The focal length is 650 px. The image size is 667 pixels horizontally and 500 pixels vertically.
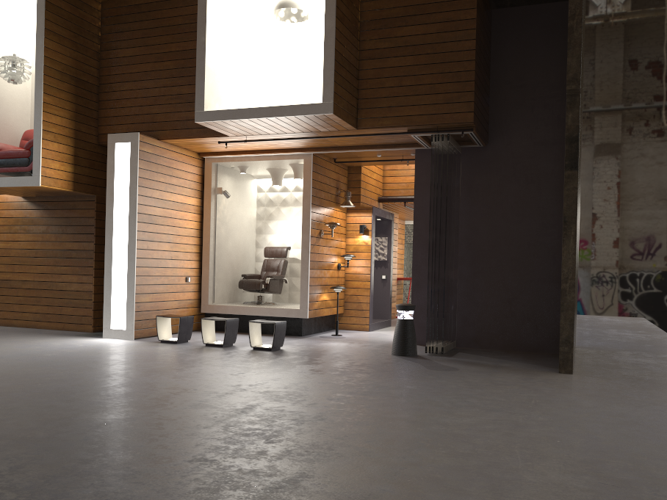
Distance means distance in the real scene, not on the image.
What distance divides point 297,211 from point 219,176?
1742 mm

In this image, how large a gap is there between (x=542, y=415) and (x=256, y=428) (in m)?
2.28

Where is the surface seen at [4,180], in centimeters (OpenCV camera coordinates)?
(-488, -102, 975)

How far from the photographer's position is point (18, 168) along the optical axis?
989 cm

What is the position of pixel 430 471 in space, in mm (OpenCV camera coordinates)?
(539, 1237, 3580)

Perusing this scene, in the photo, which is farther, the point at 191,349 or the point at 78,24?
the point at 78,24

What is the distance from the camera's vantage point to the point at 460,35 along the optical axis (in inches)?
337

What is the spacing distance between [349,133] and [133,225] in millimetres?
3465

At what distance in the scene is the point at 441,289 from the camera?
8.94 metres

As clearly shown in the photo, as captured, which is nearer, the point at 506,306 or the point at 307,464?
the point at 307,464

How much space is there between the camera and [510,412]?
17.0ft

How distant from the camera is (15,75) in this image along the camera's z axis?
391 inches

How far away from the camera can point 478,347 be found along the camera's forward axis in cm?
969

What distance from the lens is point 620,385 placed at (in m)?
6.63

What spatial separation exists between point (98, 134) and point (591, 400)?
8429 millimetres

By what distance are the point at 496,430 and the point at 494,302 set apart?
523 cm

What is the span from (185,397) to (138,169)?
17.0 feet

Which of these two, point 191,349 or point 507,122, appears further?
point 507,122

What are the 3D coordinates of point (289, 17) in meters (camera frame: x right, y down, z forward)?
(-0.63, -3.32, 9.46)

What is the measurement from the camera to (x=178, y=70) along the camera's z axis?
10117mm

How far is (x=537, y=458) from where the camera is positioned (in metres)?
3.89

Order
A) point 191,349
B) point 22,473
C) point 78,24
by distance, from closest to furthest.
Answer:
1. point 22,473
2. point 191,349
3. point 78,24

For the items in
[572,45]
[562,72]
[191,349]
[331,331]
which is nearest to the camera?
[572,45]
